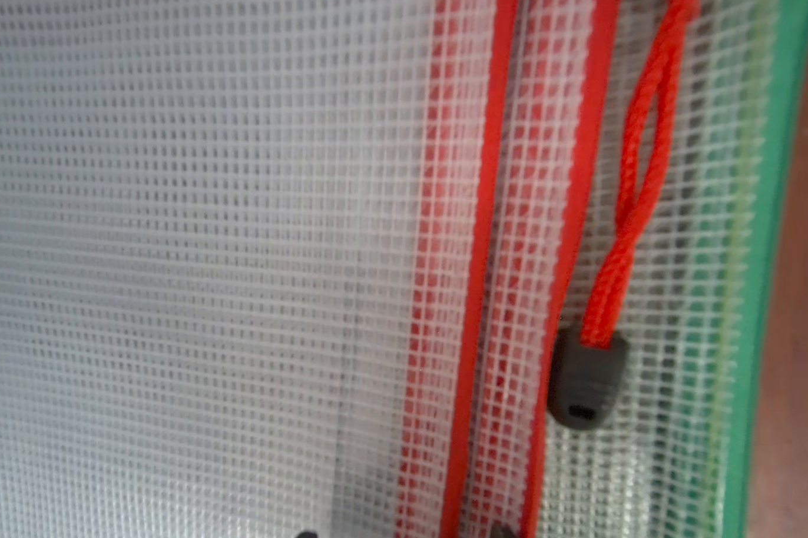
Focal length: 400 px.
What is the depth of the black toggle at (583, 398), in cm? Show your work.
True size ≈ 1.7 cm
Edge pixels: (579, 431), (591, 348)
Size in the image = √((591 − 579)² + (431 − 348)²) = 84 px
Depth = focal length × true size / size in the image = 400 × 1.7 / 84 = 8.1 cm
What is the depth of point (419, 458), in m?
0.096
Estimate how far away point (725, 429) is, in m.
0.081
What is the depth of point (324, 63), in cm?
8.8
